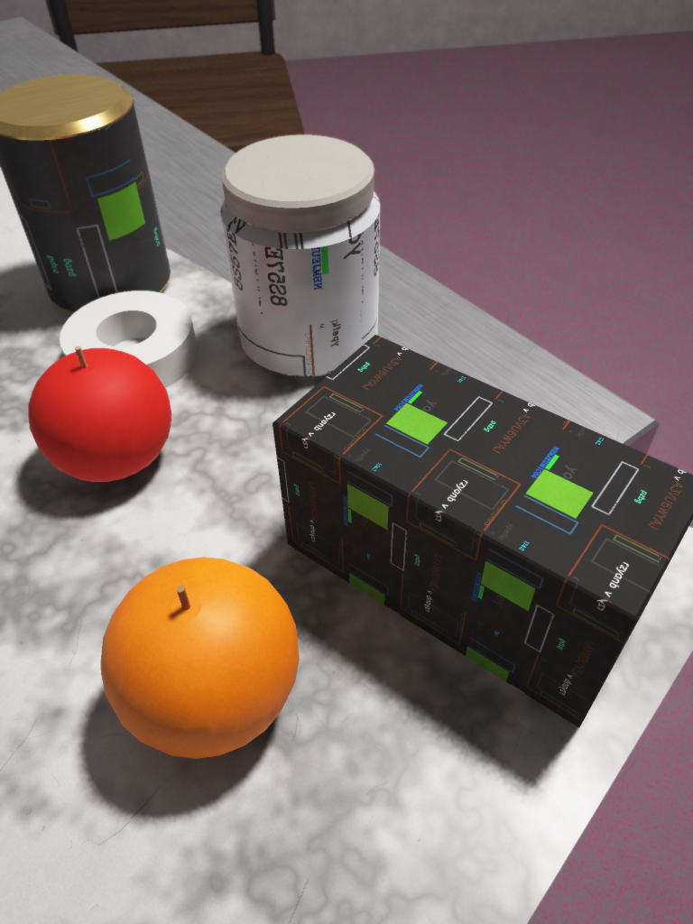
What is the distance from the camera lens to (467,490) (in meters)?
0.23

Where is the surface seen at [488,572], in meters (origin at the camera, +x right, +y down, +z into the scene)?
(0.045, 0.035, 0.233)

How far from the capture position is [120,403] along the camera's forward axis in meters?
0.30

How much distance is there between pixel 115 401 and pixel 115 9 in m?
1.39

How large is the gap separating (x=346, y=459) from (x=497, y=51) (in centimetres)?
298.4

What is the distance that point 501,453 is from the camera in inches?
9.69

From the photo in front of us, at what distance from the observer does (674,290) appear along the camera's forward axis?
1.68 meters

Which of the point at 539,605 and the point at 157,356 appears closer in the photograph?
the point at 539,605

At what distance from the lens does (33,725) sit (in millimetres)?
261

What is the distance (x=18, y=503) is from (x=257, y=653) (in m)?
0.17

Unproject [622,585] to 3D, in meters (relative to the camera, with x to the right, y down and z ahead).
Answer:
(0.079, 0.036, 0.210)

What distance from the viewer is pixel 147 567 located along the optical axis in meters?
0.31

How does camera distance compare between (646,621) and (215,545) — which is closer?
(646,621)

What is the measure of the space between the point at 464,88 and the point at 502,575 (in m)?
2.65

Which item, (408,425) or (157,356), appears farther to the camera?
(157,356)

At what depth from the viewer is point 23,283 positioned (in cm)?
45.2

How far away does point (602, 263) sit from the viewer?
175.8 cm
